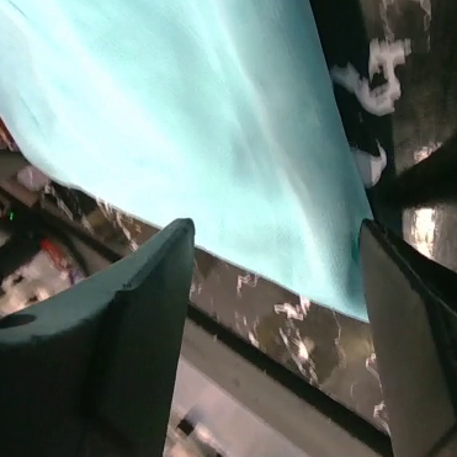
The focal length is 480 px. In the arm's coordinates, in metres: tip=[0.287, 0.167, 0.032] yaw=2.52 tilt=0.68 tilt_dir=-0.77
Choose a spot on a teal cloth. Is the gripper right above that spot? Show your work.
Teal cloth: at (123, 4)
Going straight down, the gripper lands at: (293, 210)
Gap right in the picture ~ -0.064 m
Gap up in the picture ~ 0.051 m
Picture right, in the arm's axes = (cos(yaw), sin(yaw)) = (cos(2.52), sin(2.52)) = (-0.813, 0.582)
Picture up, in the arm's axes = (-sin(yaw), cos(yaw)) = (-0.582, -0.813)
Move = gap right * picture right + gap up * picture up = -0.064 * (-0.813, 0.582) + 0.051 * (-0.582, -0.813) = (0.022, -0.079) m
Target = tip + move = (0.287, 0.167) + (0.022, -0.079) = (0.309, 0.088) m
Length of the move = sqrt(0.022**2 + (-0.079)**2) = 0.082 m
Lined up (within 0.02 m)? 0.082 >= 0.02, so no
